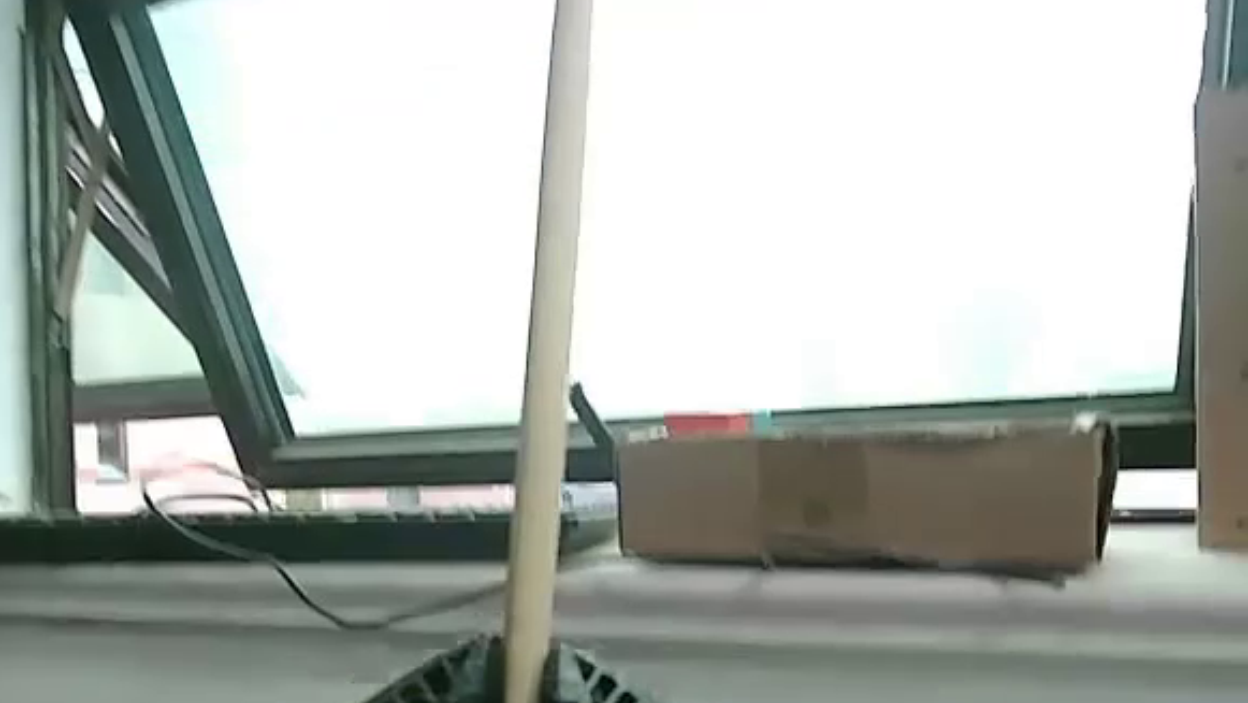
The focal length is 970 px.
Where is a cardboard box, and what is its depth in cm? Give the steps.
Position in the image: (862, 501)
Edges: (618, 516), (1112, 497)
Size in the image = √((1112 - 618)² + (516 - 497)²) = 494 px
Real size ≈ 18.7 cm
Depth = focal length · real size / size in the image = 970 · 18.7 / 494 = 36.7 cm
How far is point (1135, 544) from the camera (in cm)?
40.9
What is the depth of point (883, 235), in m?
0.74
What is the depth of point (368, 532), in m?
0.46
